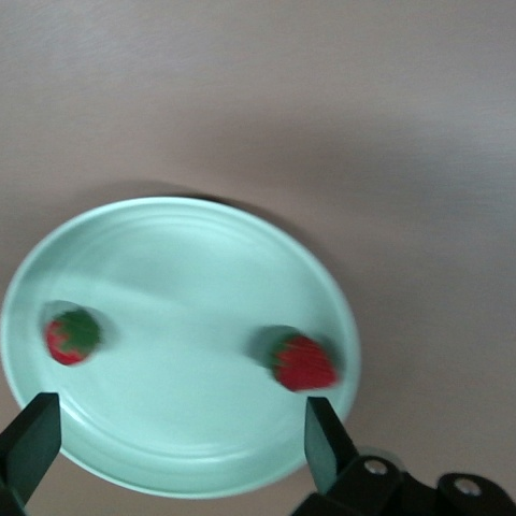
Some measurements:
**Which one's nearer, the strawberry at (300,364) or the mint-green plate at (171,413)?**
The strawberry.

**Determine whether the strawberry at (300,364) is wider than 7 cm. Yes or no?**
No.

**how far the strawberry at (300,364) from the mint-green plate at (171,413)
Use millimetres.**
96 mm.

